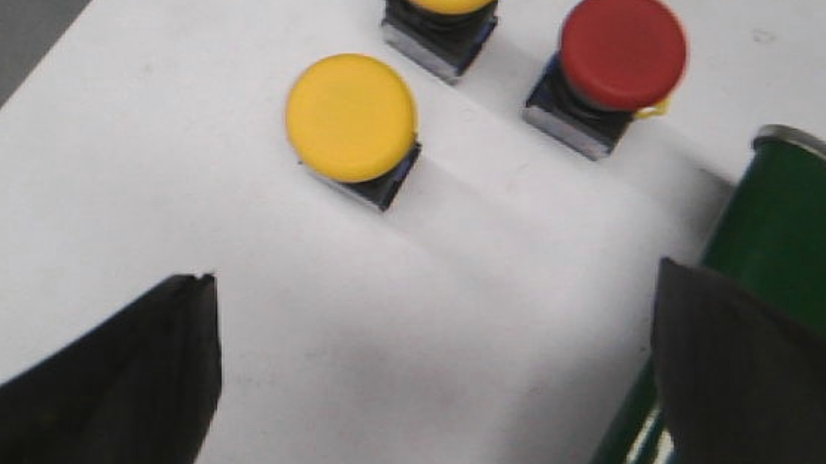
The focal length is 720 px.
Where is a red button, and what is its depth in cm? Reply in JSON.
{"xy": [622, 46], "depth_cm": 21.7}
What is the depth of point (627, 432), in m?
0.202
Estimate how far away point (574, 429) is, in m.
0.263
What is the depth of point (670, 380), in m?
0.112
